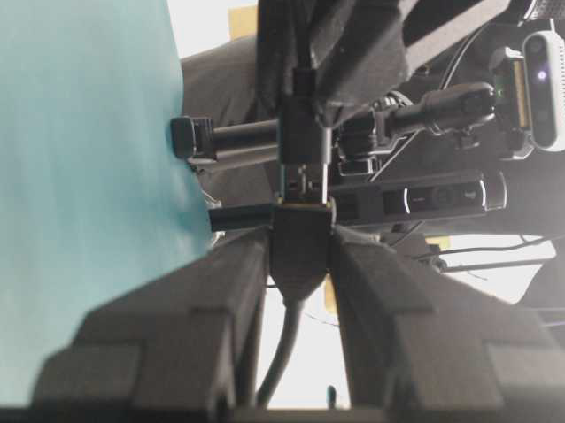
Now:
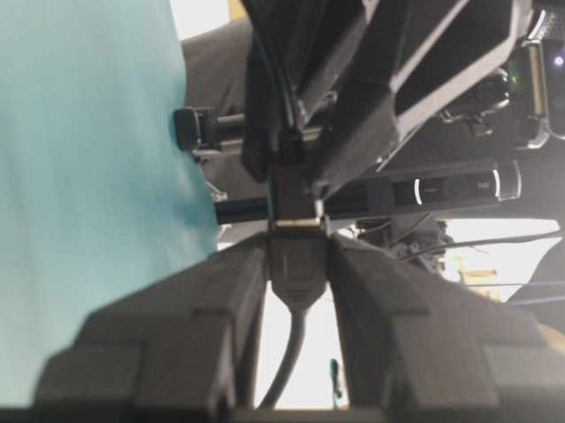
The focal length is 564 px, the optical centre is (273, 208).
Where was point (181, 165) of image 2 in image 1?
[177, 172]
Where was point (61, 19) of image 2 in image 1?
[63, 28]
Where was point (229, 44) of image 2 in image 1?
[228, 61]
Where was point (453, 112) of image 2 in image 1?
[442, 127]
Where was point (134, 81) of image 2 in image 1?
[132, 90]
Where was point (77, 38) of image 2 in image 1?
[78, 46]
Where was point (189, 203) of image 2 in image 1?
[184, 210]
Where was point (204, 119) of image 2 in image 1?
[200, 128]
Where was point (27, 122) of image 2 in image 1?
[27, 124]
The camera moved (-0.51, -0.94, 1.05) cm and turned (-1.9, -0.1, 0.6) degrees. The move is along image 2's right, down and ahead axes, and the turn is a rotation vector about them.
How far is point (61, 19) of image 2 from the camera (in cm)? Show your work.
Same point in image 1: (63, 28)
Lens distortion: small
Without the rotation = (63, 28) rotated by (1.9, 0.1, -0.6) degrees = (60, 10)
Shift in y = 10 - 19 = -9 px, too small to triangulate
Depth ≈ 32.3 cm
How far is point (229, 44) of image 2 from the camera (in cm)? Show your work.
Same point in image 1: (228, 61)
Lens distortion: small
Without the rotation = (228, 61) rotated by (1.9, 0.1, -0.6) degrees = (227, 41)
Shift in y = 41 - 44 = -3 px, too small to triangulate
Depth ≈ 108.0 cm
